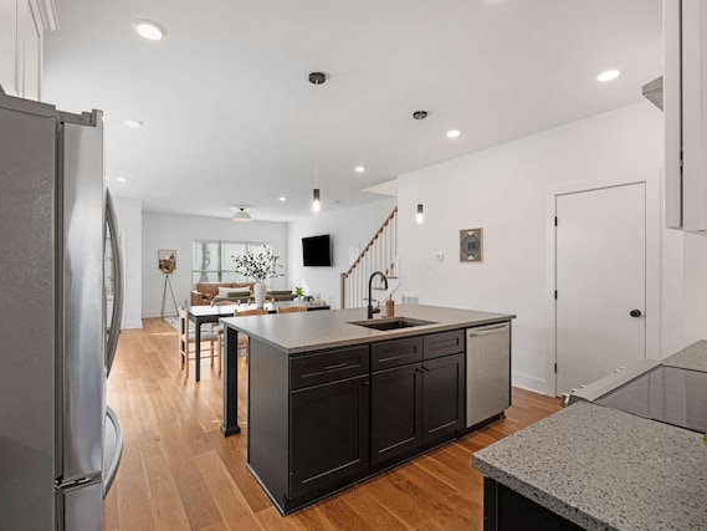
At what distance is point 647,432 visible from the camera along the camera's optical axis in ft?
3.23

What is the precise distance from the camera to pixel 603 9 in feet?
6.36

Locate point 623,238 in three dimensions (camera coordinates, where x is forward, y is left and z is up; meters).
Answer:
(3.17, -2.29, 0.23)

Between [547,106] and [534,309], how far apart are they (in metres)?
1.90

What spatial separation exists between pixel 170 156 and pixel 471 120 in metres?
3.45

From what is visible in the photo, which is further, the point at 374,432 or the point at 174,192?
the point at 174,192

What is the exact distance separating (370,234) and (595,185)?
4.91 metres

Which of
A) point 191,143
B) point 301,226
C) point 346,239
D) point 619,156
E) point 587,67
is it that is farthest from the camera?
point 301,226

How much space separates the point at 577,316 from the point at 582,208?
3.27 feet

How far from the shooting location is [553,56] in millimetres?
2371

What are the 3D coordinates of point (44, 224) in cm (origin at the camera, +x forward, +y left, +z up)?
(100, 85, 11)

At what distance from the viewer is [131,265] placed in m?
7.28

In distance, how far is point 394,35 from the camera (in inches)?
84.7

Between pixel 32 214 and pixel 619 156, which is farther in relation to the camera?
pixel 619 156

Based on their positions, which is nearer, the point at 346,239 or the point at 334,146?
the point at 334,146

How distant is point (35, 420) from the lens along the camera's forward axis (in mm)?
982

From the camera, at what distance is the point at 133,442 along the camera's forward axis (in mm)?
2742

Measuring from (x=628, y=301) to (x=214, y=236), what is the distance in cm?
929

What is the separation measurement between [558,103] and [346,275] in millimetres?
4857

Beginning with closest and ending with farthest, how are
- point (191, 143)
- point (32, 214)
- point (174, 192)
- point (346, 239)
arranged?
point (32, 214), point (191, 143), point (174, 192), point (346, 239)

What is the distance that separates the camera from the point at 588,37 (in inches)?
85.9

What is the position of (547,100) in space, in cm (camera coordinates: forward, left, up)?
(299, -156, 133)

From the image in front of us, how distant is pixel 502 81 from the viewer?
2695 mm
